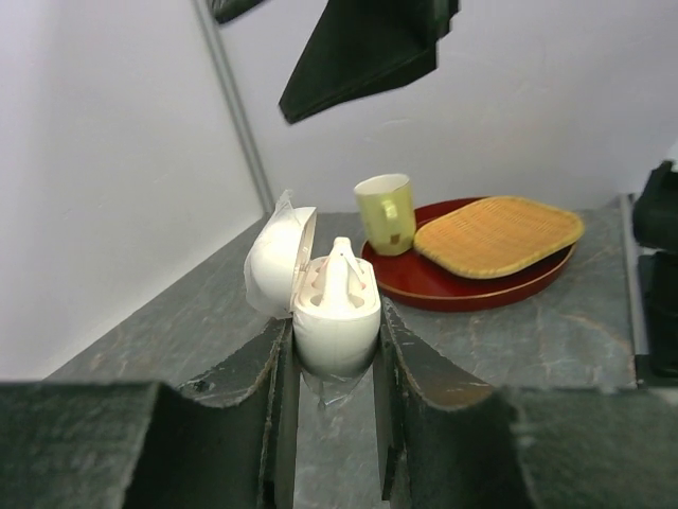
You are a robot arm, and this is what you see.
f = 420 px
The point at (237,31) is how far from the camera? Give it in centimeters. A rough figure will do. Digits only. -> 83
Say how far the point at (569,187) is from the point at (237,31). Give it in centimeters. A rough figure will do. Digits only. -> 69
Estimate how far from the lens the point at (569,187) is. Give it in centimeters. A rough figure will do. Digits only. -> 70
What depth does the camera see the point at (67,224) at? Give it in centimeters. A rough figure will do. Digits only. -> 64
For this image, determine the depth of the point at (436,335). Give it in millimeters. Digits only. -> 478
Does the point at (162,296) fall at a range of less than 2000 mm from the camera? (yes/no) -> Yes
